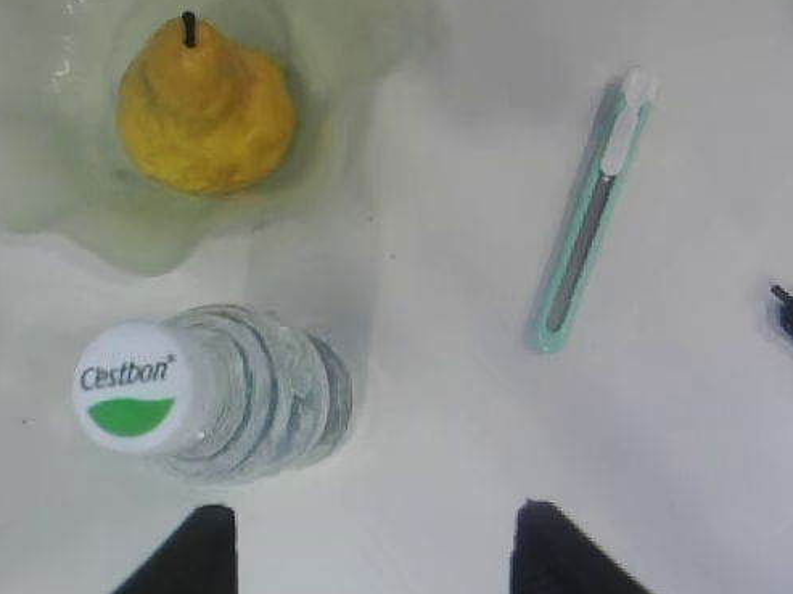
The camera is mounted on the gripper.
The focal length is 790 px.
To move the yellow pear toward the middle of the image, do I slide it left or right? right
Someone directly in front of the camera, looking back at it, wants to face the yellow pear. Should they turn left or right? right
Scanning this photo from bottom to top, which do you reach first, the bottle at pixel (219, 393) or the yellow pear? the bottle
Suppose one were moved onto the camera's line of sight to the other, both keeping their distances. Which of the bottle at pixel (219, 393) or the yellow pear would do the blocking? the bottle
